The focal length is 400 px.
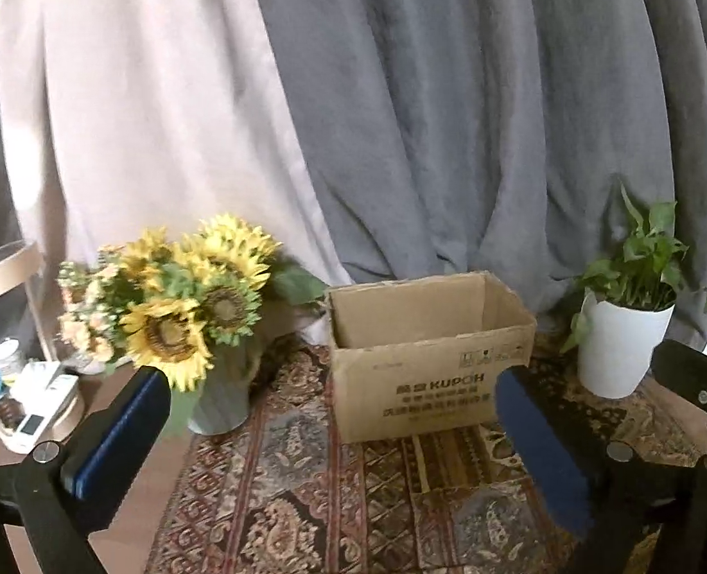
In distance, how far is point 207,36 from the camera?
0.383m

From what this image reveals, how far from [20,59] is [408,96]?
1.920 feet

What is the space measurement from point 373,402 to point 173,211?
0.368m

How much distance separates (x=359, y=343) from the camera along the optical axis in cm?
56.5

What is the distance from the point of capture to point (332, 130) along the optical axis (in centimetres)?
46.4

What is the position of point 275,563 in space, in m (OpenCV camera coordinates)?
(-0.072, 0.276, 0.316)

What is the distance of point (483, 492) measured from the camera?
378 mm

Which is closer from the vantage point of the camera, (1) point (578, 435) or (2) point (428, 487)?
(1) point (578, 435)

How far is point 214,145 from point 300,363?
1.172 feet

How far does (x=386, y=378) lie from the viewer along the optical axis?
0.417 meters

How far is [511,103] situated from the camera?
404mm

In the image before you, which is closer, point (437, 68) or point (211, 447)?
point (437, 68)

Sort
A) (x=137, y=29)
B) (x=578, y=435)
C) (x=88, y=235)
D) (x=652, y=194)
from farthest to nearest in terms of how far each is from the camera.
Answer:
(x=88, y=235) > (x=652, y=194) > (x=137, y=29) > (x=578, y=435)

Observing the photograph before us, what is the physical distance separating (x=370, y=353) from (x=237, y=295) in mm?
146

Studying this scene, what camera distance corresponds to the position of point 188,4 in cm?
34.8

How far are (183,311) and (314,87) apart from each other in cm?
31.5

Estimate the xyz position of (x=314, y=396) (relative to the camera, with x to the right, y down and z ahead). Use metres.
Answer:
(-0.055, 0.158, 0.553)

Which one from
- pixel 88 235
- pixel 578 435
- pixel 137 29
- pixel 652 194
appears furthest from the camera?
pixel 88 235

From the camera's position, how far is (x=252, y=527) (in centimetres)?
35.6

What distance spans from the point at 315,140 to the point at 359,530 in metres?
0.480

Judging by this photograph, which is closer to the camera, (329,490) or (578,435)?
(578,435)

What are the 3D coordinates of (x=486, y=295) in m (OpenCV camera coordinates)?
(0.190, 0.014, 0.544)

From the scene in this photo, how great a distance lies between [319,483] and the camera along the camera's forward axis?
1.355 feet
